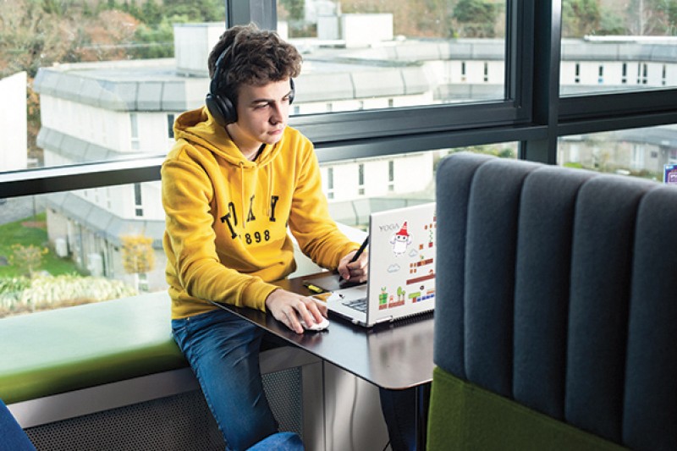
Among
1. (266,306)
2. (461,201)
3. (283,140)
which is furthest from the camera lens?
(283,140)

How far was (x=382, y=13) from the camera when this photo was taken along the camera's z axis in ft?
10.1

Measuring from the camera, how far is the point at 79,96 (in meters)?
2.58

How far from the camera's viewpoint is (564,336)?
1.32 m

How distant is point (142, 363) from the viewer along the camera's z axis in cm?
221

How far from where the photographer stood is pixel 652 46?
12.3 feet

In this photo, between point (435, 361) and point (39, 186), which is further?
point (39, 186)

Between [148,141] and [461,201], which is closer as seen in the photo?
[461,201]

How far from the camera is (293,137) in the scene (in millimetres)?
2396

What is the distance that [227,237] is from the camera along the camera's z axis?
2230mm

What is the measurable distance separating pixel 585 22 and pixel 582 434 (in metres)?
2.56

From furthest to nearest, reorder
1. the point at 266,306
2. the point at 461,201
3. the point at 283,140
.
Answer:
1. the point at 283,140
2. the point at 266,306
3. the point at 461,201

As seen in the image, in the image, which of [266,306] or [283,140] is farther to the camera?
[283,140]

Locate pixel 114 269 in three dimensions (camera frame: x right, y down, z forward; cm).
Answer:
(-69, 14, 273)

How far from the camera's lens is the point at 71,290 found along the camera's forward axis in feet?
8.80

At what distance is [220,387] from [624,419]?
1.08 metres

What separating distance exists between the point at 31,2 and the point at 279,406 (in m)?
1.31

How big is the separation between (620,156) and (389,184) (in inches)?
45.9

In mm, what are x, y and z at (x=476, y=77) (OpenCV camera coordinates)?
(516, -555, 3336)

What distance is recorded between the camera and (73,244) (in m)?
2.66

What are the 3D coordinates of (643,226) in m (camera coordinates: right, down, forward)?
(0.40, 0.00, 1.18)

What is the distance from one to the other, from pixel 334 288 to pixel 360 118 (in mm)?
1027

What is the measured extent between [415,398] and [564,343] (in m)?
0.82
